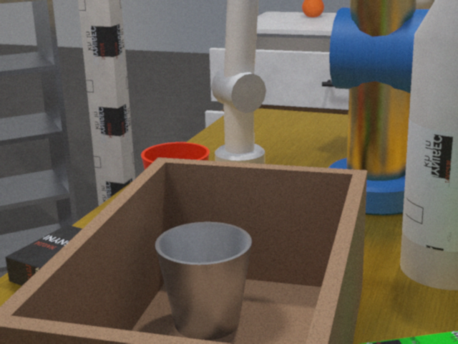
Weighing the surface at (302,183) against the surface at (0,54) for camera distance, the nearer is the surface at (302,183).
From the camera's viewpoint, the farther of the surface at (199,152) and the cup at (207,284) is the surface at (199,152).
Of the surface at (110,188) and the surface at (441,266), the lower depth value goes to the surface at (441,266).
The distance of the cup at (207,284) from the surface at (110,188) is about 69 inches.
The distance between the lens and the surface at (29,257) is 27 inches.
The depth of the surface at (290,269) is 27 inches.
